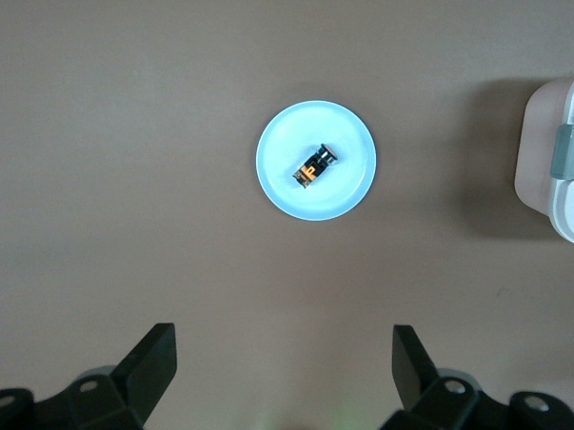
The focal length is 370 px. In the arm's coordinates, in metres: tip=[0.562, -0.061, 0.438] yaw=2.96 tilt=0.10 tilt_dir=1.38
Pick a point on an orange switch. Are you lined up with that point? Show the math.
Orange switch: at (316, 165)
Going straight down, the gripper lands at: (301, 193)
Gap right in the image ≈ 0.024 m
Gap up in the image ≈ 0.048 m
Image right, in the arm's axes = (cos(yaw), sin(yaw)) = (cos(2.96), sin(2.96)) = (-0.984, 0.181)
Image up, in the arm's axes = (-sin(yaw), cos(yaw)) = (-0.181, -0.984)
Move = gap right · image right + gap up · image up = 0.024 · (-0.984, 0.181) + 0.048 · (-0.181, -0.984) = (-0.032, -0.043) m
Target = tip + move = (0.562, -0.061) + (-0.032, -0.043) = (0.530, -0.104) m
Length of the move = √((-0.032)² + (-0.043)²) = 0.054 m
Lined up (within 0.02 m)? 0.054 ≥ 0.02, so no
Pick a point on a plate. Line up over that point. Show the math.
Plate: at (285, 191)
Going straight down, the gripper lands at: (301, 193)
Gap right in the image ≈ -0.027 m
Gap up in the image ≈ 0.003 m
Image right, in the arm's axes = (cos(yaw), sin(yaw)) = (cos(2.96), sin(2.96)) = (-0.984, 0.181)
Image up, in the arm's axes = (-sin(yaw), cos(yaw)) = (-0.181, -0.984)
Move = gap right · image right + gap up · image up = -0.027 · (-0.984, 0.181) + 0.003 · (-0.181, -0.984) = (0.026, -0.008) m
Target = tip + move = (0.562, -0.061) + (0.026, -0.008) = (0.588, -0.069) m
Length of the move = √(0.026² + (-0.008)²) = 0.027 m
Lined up before moving (within 0.02 m)? 0.027 ≥ 0.02, so no
